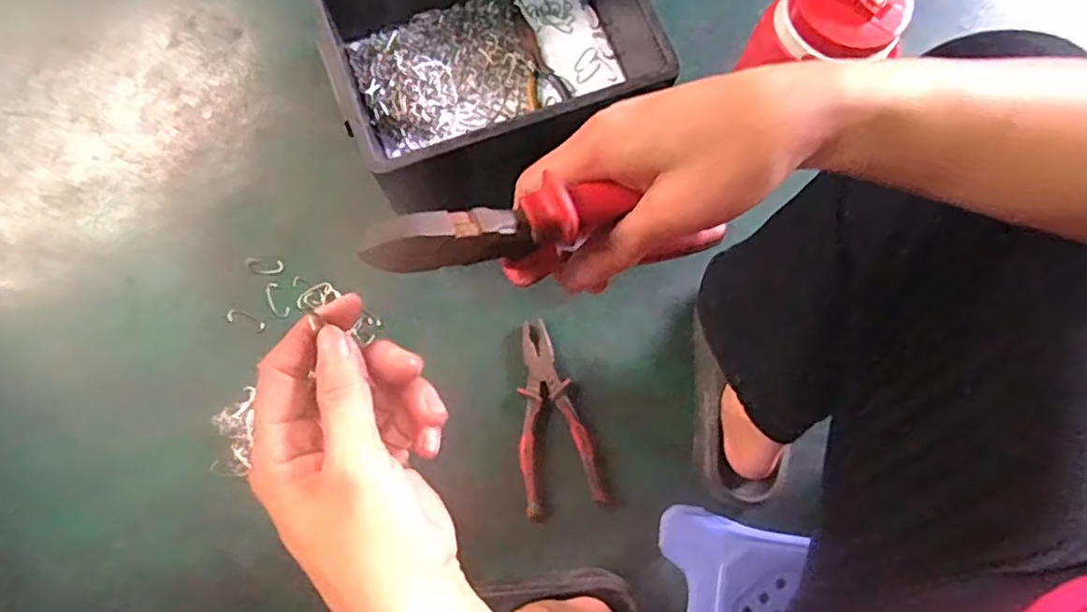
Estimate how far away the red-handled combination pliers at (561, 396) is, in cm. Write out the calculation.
Opposite edges: (523, 323), (608, 504)
Physical size across the line of sight: about 20.9 cm
Size in pixels = sqrt((608 - 523)^2 + (504 - 323)^2) = 200 px
Focal length: about 650 px
Depth = focal length * physical size / size in pixels = 650 * 20.9 / 200 = 67.9 cm
